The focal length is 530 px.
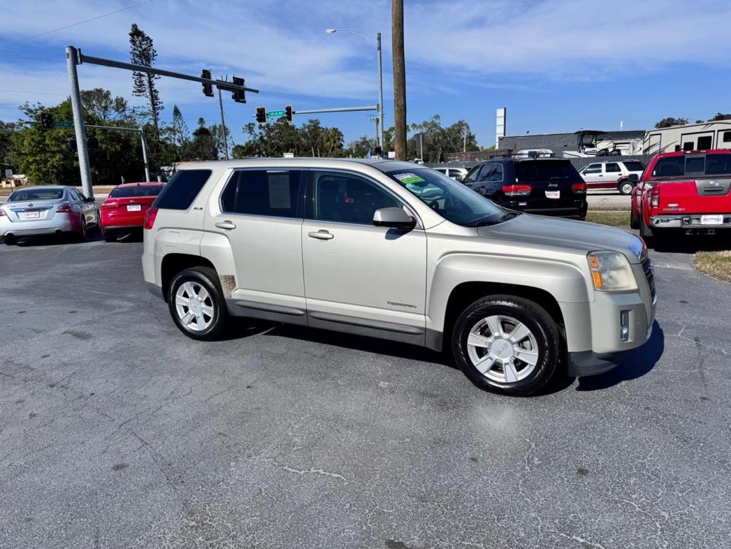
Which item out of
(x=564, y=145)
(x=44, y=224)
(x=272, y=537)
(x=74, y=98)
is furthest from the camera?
(x=564, y=145)

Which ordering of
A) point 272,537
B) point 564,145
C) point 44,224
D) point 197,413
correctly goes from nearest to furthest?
point 272,537 < point 197,413 < point 44,224 < point 564,145

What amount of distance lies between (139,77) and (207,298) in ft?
210

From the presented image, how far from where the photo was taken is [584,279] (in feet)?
12.0

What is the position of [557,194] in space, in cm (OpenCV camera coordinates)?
(381, -158, 1044)

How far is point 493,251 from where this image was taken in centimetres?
391

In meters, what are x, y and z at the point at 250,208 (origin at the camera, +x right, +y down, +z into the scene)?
(-1.11, -0.63, 5.05)

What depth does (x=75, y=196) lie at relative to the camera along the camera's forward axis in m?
13.7

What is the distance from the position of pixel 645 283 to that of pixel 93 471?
3952mm

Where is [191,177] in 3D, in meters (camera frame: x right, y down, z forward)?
(-1.81, -1.01, 5.48)

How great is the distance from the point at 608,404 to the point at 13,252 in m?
13.0

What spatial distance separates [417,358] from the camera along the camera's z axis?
192 inches

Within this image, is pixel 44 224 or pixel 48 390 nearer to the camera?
pixel 48 390

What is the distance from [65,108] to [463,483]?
6247 centimetres

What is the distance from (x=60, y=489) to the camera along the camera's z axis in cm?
301

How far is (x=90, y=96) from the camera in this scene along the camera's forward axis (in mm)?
70875

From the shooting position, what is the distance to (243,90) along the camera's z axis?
2725 cm

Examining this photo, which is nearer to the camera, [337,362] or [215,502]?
[215,502]

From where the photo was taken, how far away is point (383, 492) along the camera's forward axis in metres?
2.93

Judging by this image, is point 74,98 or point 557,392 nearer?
point 557,392

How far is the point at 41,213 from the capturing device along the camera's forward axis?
12328 millimetres

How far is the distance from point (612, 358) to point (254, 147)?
77.6 metres

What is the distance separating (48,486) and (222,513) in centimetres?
110
